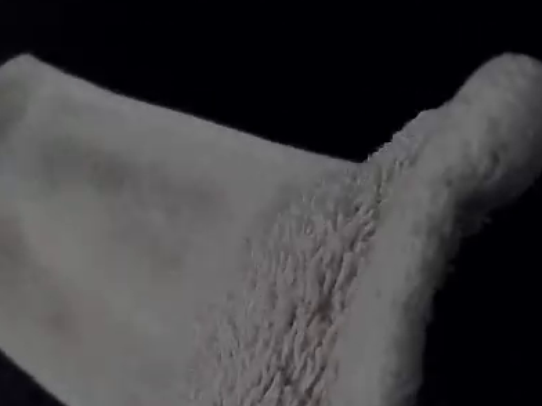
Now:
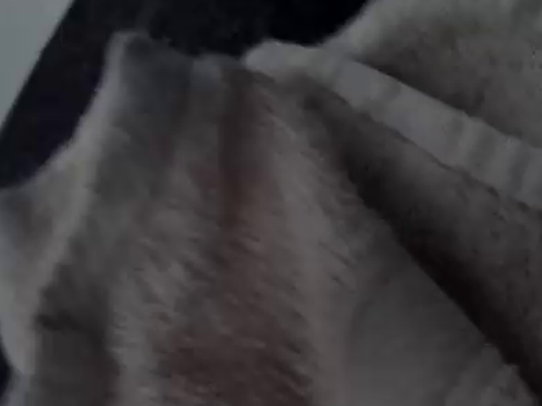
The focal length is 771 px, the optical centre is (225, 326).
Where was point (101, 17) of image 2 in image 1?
out of view
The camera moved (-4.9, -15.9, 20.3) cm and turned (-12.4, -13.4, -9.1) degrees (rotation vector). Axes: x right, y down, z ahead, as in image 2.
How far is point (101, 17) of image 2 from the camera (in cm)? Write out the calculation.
Same point in image 1: out of view, so can't triangulate
Estimated depth ~ 26.6 cm
